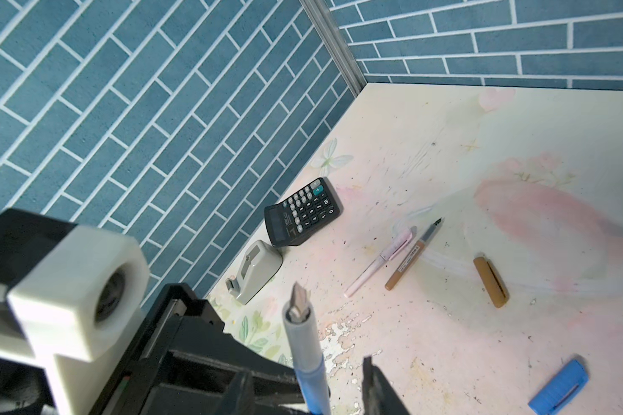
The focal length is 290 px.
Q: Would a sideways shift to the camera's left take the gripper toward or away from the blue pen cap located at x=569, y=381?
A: away from
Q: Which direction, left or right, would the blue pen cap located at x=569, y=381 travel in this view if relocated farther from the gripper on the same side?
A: right
